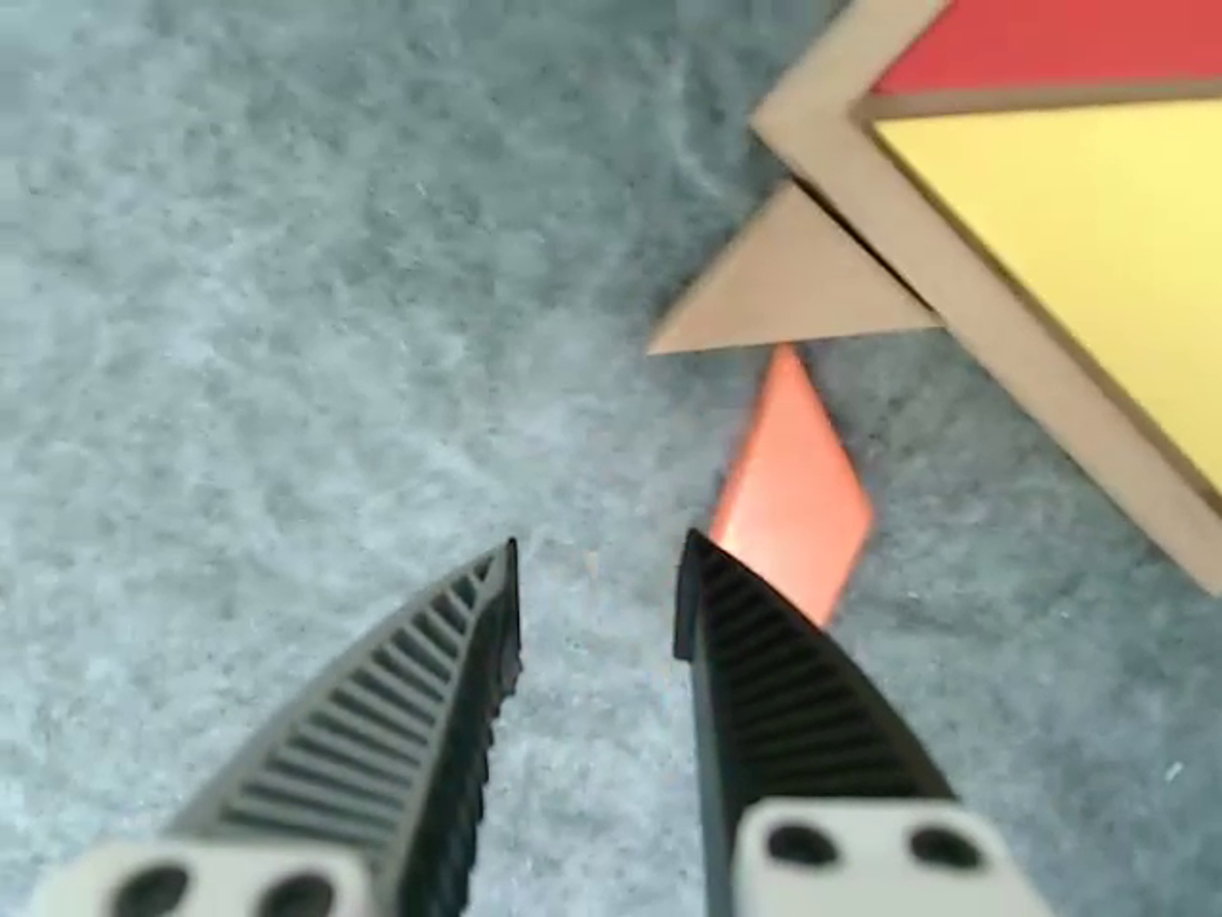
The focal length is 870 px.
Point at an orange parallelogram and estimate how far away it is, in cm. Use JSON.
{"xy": [793, 488], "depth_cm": 14.3}
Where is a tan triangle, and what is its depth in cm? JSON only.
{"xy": [793, 287], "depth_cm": 13.0}
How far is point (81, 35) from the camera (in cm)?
12.3
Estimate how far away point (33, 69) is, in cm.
12.5
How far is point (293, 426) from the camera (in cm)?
14.2
